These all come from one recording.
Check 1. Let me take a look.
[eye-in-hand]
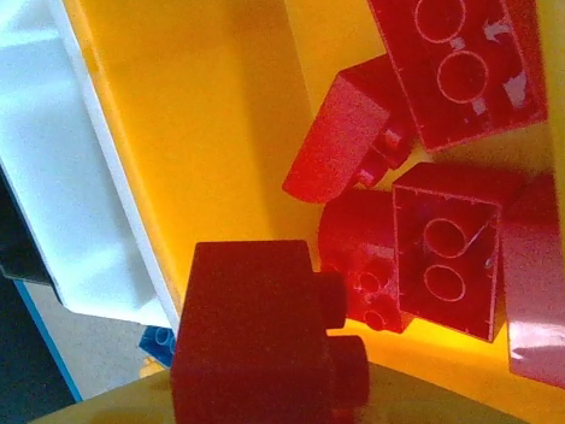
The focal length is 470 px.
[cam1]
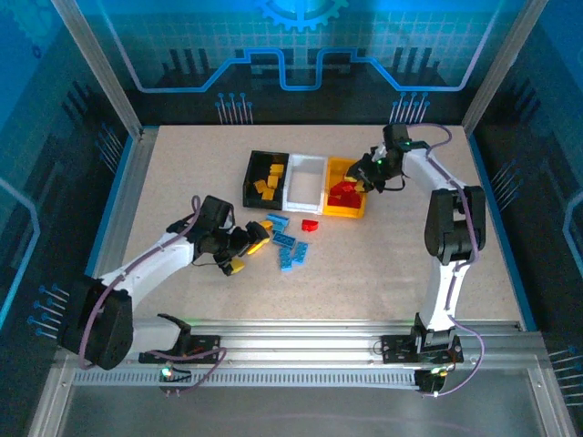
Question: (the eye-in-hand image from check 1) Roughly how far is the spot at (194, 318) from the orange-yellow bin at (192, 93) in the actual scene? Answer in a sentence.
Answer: Measured in 3D, the distance from the spot at (194, 318) to the orange-yellow bin at (192, 93) is 9 cm.

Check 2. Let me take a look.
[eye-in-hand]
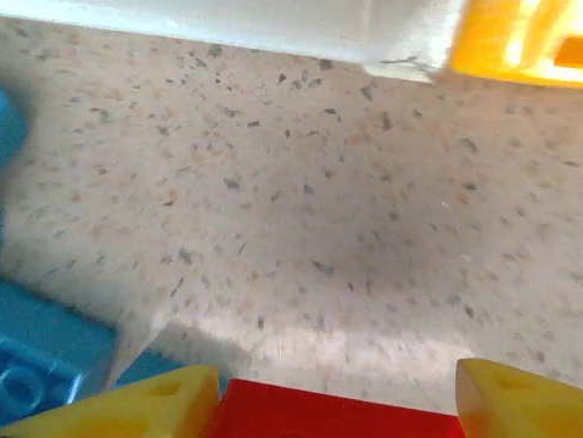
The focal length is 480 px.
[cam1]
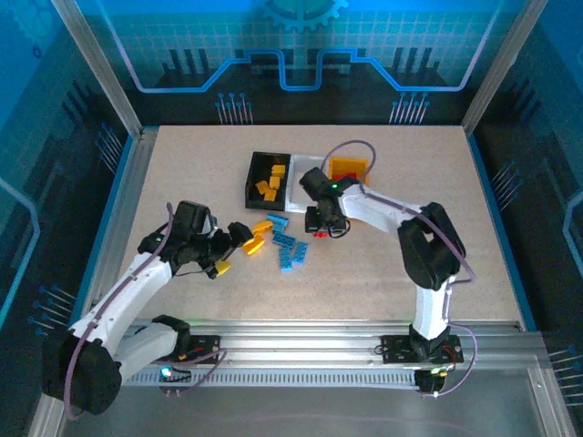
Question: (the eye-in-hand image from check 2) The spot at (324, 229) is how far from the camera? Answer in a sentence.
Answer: Measured from the camera, the spot at (324, 229) is 13 cm away.

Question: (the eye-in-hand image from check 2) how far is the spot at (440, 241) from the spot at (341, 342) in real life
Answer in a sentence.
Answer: The direct distance between the spot at (341, 342) and the spot at (440, 241) works out to 4 cm.

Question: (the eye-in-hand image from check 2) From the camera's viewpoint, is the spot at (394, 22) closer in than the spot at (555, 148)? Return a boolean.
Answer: True

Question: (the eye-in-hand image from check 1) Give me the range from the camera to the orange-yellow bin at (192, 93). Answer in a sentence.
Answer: From where the picture was taken, the orange-yellow bin at (192, 93) is about 14 cm away.

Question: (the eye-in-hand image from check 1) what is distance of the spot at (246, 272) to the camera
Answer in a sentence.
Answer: The image puts the spot at (246, 272) at a depth of 8 cm.

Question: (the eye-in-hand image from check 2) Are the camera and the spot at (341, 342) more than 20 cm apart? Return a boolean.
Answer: False

